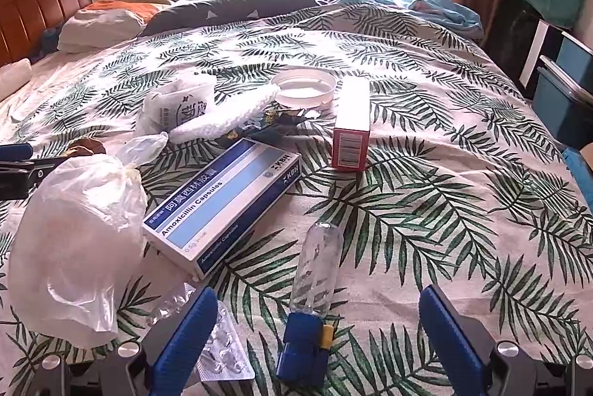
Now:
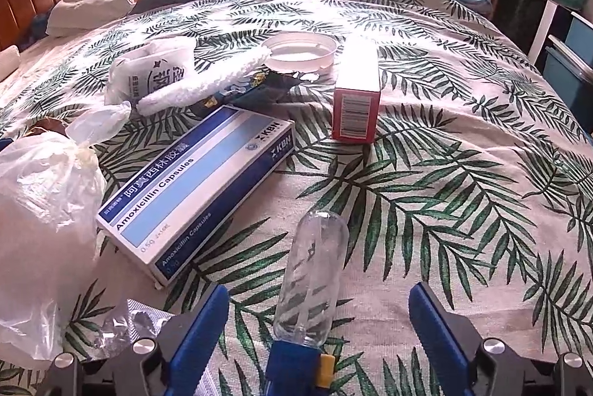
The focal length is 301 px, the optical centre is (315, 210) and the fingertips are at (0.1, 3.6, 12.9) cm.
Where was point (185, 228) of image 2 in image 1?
[219, 235]
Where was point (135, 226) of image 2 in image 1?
[178, 233]
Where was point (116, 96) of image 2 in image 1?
[147, 124]
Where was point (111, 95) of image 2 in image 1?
[143, 122]
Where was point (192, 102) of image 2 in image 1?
[219, 135]
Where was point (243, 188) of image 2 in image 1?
[262, 206]
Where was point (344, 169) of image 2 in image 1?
[341, 191]
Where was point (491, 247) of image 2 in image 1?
[456, 252]
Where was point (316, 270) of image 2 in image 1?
[319, 267]
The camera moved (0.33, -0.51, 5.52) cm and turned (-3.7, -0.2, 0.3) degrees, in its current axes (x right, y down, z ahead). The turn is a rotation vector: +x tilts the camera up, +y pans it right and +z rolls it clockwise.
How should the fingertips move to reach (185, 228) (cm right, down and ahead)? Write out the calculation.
Match in image 1: (219, 235)
Lens distortion: too large to triangulate
Depth ≈ 14.4 cm
Right of the camera ≈ -6.7 cm
Down from the camera ≈ 0.9 cm
From the fingertips = (right, down, depth) - fingertips = (-6.7, 0.9, 14.4) - (0.1, 3.6, 12.9) = (-6.8, -2.7, 1.5) cm
Is that point where the fingertips would close? no
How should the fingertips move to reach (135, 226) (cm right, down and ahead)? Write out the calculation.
Match in image 1: (178, 233)
Lens distortion: too large to triangulate
Depth ≈ 14.2 cm
Right of the camera ≈ -9.8 cm
Down from the camera ≈ 0.9 cm
From the fingertips = (right, down, depth) - fingertips = (-9.8, 0.9, 14.2) - (0.1, 3.6, 12.9) = (-9.9, -2.7, 1.3) cm
Is that point where the fingertips would close? no
